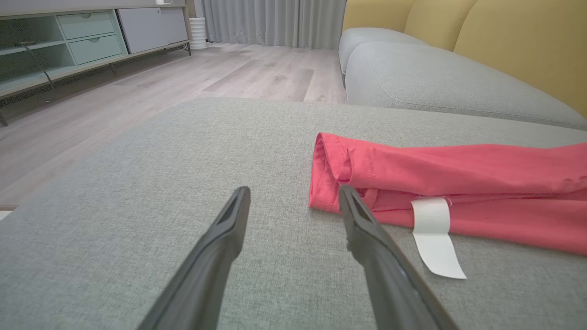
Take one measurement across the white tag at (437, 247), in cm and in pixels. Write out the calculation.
Actual size ≈ 5.4 cm
Edges: (425, 199), (444, 275)
Size in the image = √((444 - 425)² + (275 - 199)²) = 78 px
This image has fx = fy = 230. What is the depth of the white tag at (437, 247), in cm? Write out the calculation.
Depth = focal length · actual size / size in the image = 230 · 5.4 / 78 = 15.9 cm
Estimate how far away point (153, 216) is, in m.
0.180
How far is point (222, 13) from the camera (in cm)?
314.6
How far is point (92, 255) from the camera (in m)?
0.154
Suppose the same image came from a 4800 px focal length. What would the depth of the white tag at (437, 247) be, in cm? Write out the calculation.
Depth = focal length · actual size / size in the image = 4800 · 5.4 / 78 = 332.3 cm
